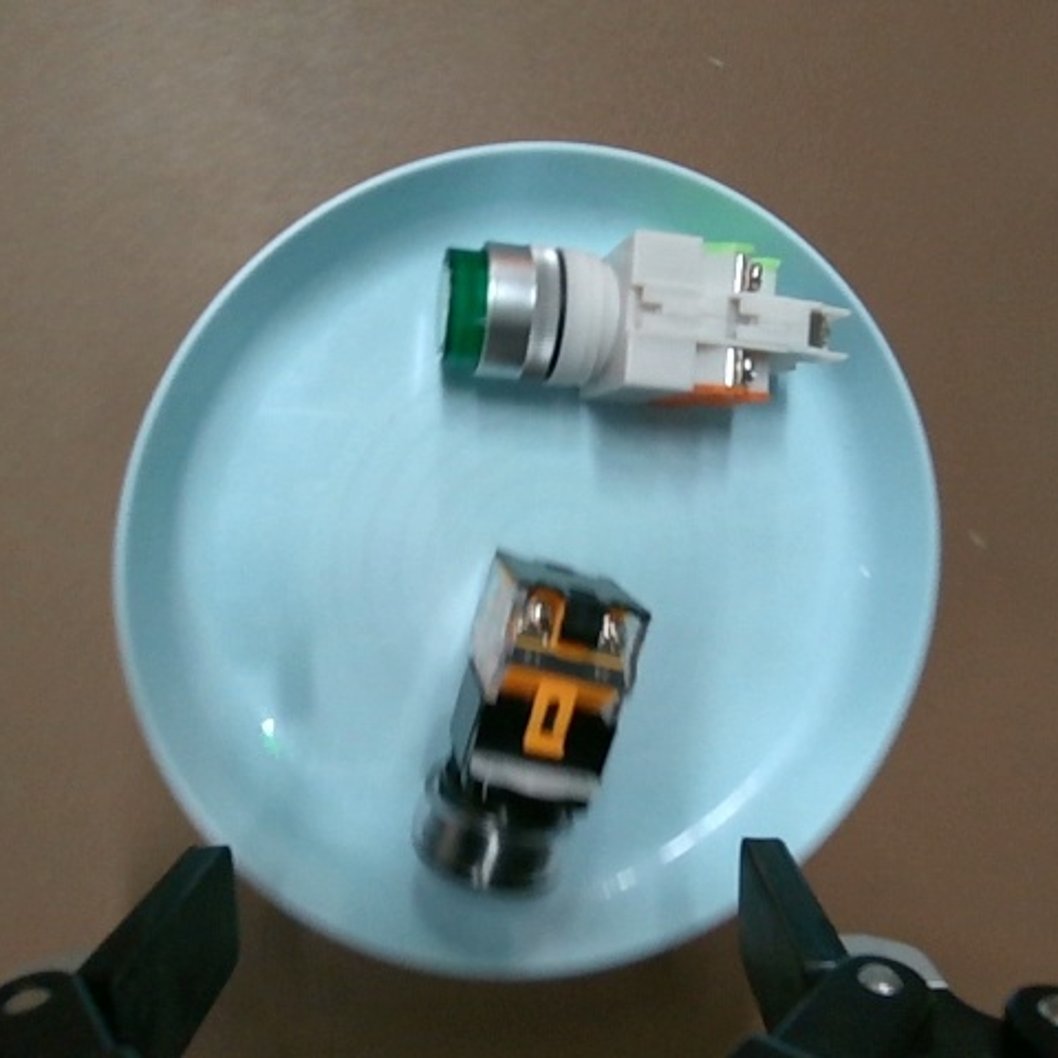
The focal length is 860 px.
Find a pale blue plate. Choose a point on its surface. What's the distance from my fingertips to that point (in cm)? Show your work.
Where the fingertips would meet: pixel (494, 860), depth ≈ 16.4 cm
Pale blue plate: pixel (298, 554), depth ≈ 18.9 cm
Forward = object depth - fingertip depth = 18.9 - 16.4 = 2.5 cm
Right of the fingertips ≈ -4.5 cm
Down from the fingertips ≈ -5.9 cm
Total distance = sqrt(forward^2 + right^2 + down^2) = sqrt(2.5^2 + (-4.5)^2 + (-5.9)^2) = 7.8 cm
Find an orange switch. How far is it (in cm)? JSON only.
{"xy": [545, 706], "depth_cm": 17.1}
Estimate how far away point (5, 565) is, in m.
0.178
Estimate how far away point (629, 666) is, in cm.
17.7
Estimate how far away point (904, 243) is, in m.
0.216
